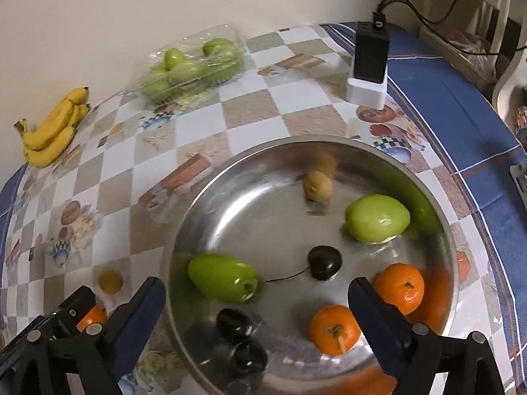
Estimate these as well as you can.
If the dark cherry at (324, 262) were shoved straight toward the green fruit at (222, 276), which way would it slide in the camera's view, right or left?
left
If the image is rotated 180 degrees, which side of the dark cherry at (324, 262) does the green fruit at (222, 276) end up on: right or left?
right
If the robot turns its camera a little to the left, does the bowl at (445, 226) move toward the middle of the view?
no
